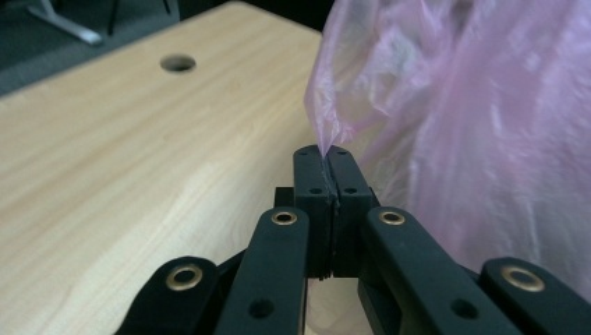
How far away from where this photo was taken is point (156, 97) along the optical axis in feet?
1.248

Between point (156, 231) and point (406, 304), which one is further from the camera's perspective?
point (156, 231)

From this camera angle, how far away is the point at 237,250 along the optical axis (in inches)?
10.33

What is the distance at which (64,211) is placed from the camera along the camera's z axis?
0.262 metres

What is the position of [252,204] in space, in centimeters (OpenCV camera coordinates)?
(-4.1, 3.6, 29.5)

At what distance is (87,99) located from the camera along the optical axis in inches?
14.15

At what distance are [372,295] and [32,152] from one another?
0.363 m

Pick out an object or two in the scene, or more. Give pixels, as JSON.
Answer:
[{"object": "pink film", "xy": [324, 140]}]

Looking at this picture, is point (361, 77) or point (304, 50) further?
point (304, 50)

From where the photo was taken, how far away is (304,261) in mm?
60

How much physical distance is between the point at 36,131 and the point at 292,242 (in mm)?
374

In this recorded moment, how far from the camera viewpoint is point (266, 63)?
0.471 metres

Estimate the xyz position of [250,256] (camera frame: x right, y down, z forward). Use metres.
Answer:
(-0.009, 0.018, 0.061)

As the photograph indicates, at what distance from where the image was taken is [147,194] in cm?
28.5

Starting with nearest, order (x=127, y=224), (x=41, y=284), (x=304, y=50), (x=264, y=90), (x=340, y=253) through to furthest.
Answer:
(x=340, y=253)
(x=41, y=284)
(x=127, y=224)
(x=264, y=90)
(x=304, y=50)

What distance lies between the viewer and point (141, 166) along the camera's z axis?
1.002 feet

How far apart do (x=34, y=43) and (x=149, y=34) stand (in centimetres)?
54.4

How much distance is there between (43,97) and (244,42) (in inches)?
11.37
